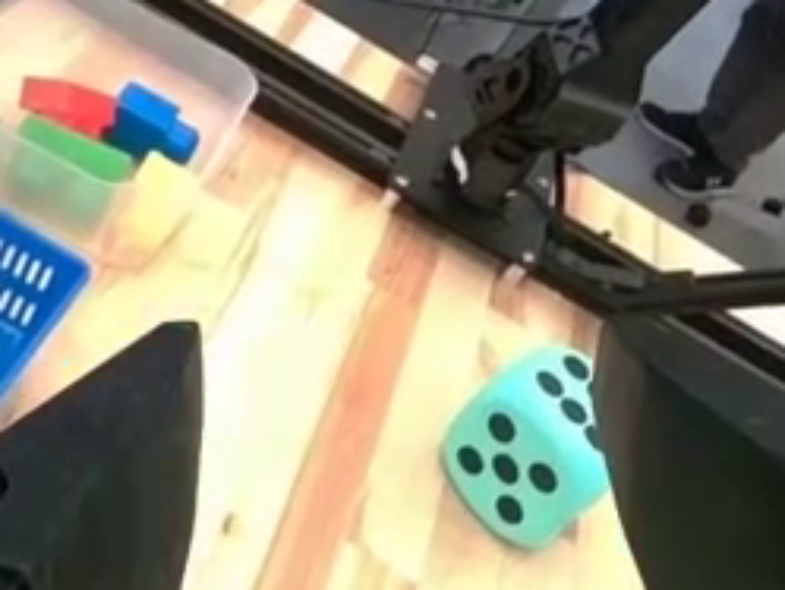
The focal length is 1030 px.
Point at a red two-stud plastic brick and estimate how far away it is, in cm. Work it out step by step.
Position in the image: (74, 105)
Endpoints: (23, 84), (113, 122)
Size in the image = √((113 − 23)² + (122 − 84)²) = 98 px
Actual size ≈ 5.5 cm
Depth = focal length × actual size / size in the image = 1030 × 5.5 / 98 = 57.8 cm
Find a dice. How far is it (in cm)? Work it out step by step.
Position in the image: (521, 455)
Endpoints: (487, 387), (591, 501)
Size in the image = √((591 − 487)² + (501 − 387)²) = 154 px
Actual size ≈ 7.7 cm
Depth = focal length × actual size / size in the image = 1030 × 7.7 / 154 = 51.5 cm
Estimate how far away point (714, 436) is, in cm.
8.1
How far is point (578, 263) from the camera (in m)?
0.76
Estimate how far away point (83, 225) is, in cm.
55.7
